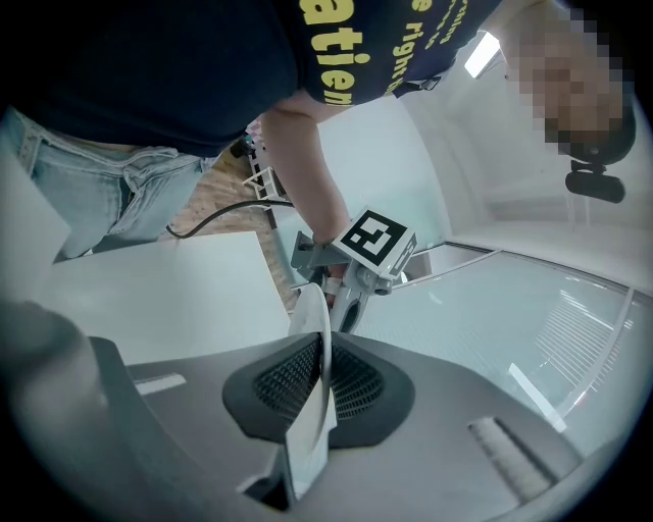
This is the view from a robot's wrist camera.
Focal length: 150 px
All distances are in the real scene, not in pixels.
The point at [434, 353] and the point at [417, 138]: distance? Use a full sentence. The distance of the point at [434, 353] from the point at [417, 138] is about 2547mm.
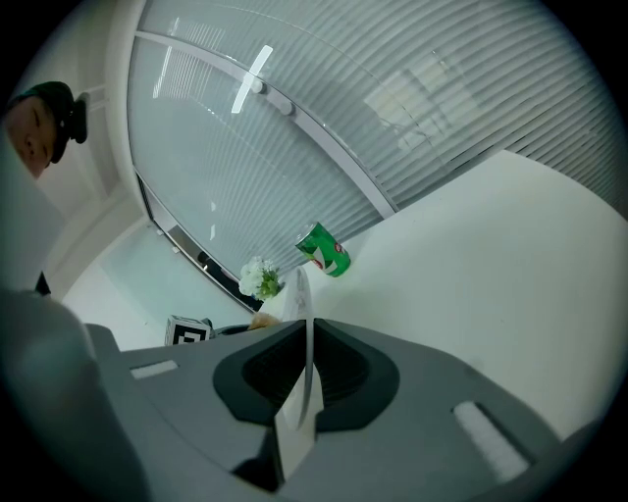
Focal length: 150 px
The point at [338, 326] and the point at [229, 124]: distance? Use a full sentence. The distance of the point at [338, 326] from the point at [229, 124] is about 562mm.
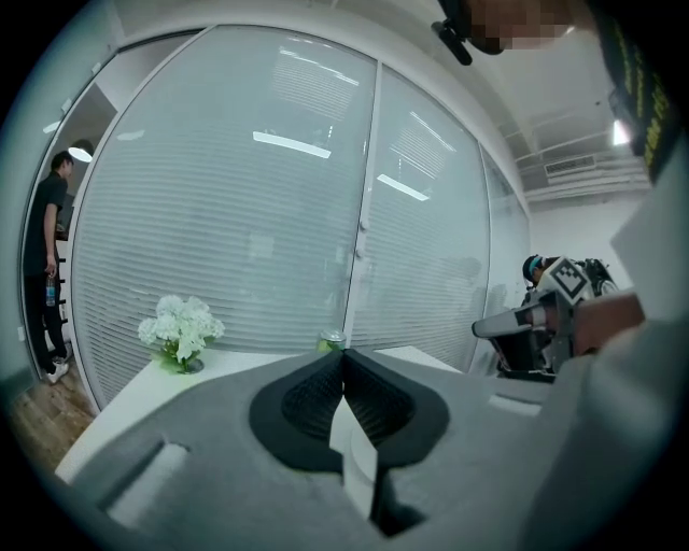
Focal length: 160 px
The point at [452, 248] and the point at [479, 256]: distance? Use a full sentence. The distance of the point at [452, 248] from the point at [479, 256] is about 356mm.
